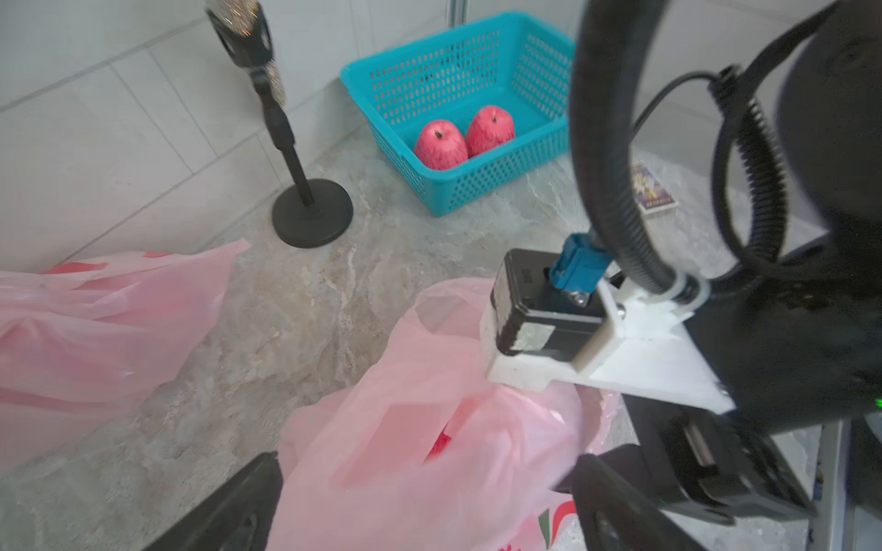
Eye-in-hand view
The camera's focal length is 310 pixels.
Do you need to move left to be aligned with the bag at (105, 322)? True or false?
True.
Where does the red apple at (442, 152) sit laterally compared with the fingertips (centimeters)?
1.7 cm right.
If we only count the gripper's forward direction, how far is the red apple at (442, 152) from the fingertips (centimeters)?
38.1 cm.
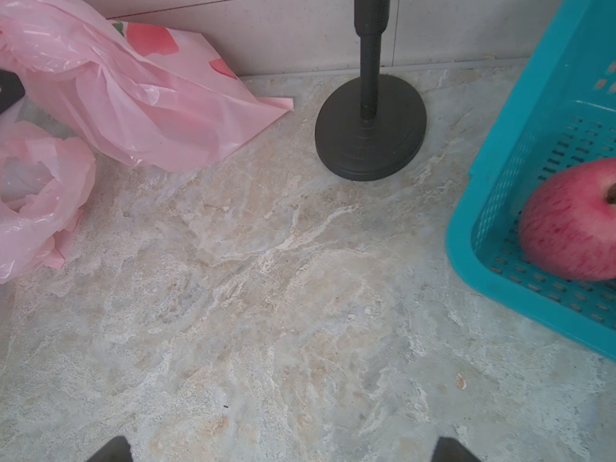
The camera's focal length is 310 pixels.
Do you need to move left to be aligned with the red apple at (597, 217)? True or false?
False.
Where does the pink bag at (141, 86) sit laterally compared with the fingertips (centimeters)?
14.7 cm left.
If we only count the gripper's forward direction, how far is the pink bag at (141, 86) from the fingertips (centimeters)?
29.2 cm.
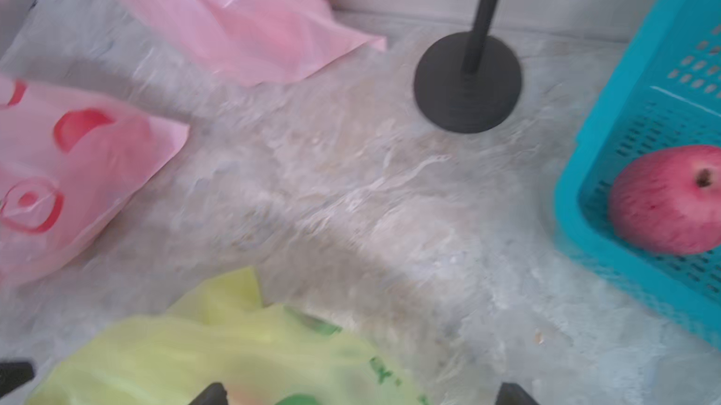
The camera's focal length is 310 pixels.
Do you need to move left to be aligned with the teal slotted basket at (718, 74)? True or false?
False.
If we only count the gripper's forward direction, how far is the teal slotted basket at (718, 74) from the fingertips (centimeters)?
24.8 cm.
